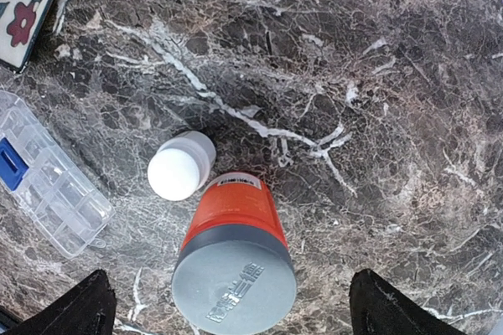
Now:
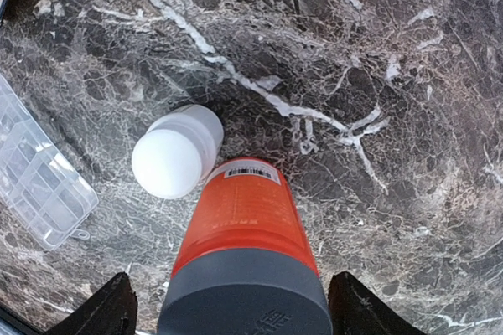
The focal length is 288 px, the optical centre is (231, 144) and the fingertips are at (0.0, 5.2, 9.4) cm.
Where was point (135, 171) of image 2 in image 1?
[152, 180]
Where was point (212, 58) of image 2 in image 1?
[204, 93]
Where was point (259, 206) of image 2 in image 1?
[242, 201]
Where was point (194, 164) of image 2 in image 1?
[194, 174]
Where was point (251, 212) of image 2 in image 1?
[236, 204]
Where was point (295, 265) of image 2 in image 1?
[268, 235]
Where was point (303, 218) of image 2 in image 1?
[285, 220]
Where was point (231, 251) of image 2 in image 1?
[221, 227]
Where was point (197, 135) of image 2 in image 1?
[196, 153]
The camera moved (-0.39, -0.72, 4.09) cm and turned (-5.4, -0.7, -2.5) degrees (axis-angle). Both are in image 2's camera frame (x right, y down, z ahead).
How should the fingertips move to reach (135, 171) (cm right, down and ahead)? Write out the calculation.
Same point in image 1: (152, 180)
Lens distortion: small
Without the rotation = (152, 180) rotated by (5.4, 0.7, 2.5) degrees = (155, 149)
Parallax in y = 149 - 171 = -22 px
Pixels from centre = 149 - 144 = 5 px
Depth = (focal length * move down - pixels from centre * move ahead) / parallax = (288 * (-0.72) - 5 * 4.09) / (-22) = (-207.36 - 20.45) / (-22) = -227.81 / (-22) = 10.4 cm
Right of the camera ≈ -3.6 cm
Down from the camera ≈ 1.0 cm
From the fingertips = (right, down, depth) - fingertips = (-3.6, 1.0, 10.4) - (0.0, 5.2, 9.4) = (-3.6, -4.2, 1.0) cm
Between the fingers? no
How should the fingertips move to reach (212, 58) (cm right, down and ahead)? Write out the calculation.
Same point in image 1: (204, 93)
Lens distortion: small
Without the rotation = (204, 93) rotated by (5.4, 0.7, 2.5) degrees = (210, 63)
Parallax in y = 63 - 58 = 5 px, too small to triangulate
Estimated depth ≈ 15.2 cm
Right of the camera ≈ -1.0 cm
Down from the camera ≈ -4.7 cm
From the fingertips = (right, down, depth) - fingertips = (-1.0, -4.7, 15.2) - (0.0, 5.2, 9.4) = (-1.0, -9.9, 5.8) cm
Between the fingers? no
